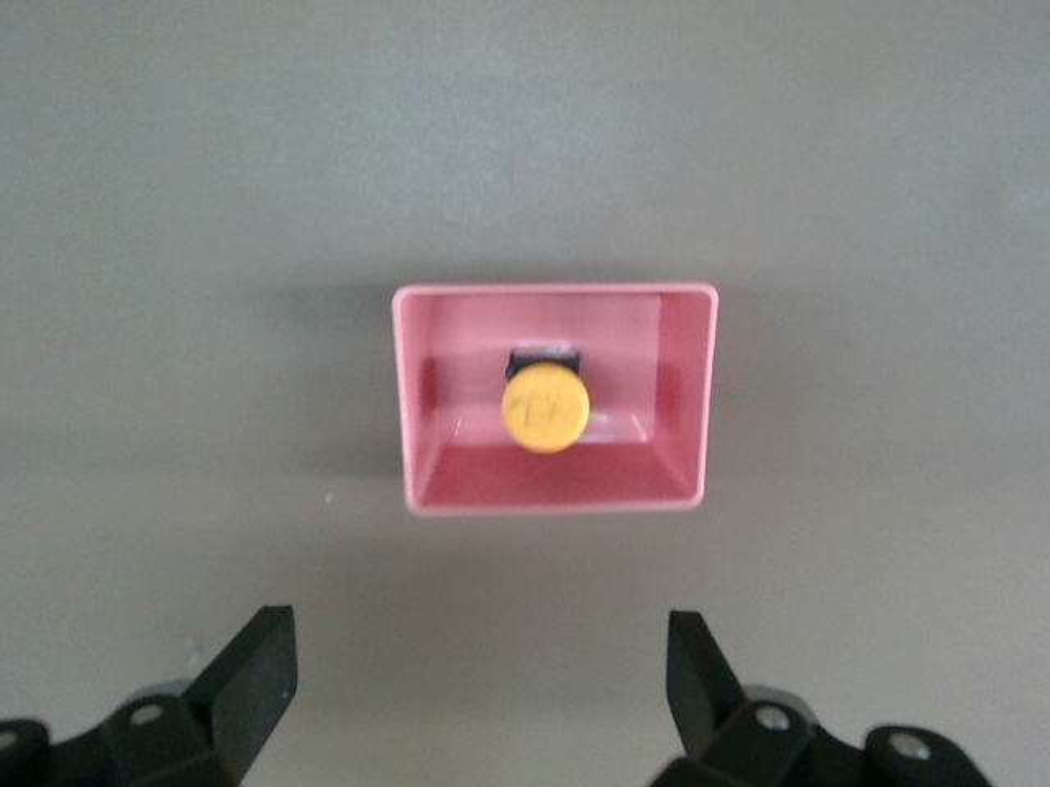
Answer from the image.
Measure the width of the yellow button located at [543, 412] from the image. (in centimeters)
3.9cm.
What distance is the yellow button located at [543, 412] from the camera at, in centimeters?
28.0cm.
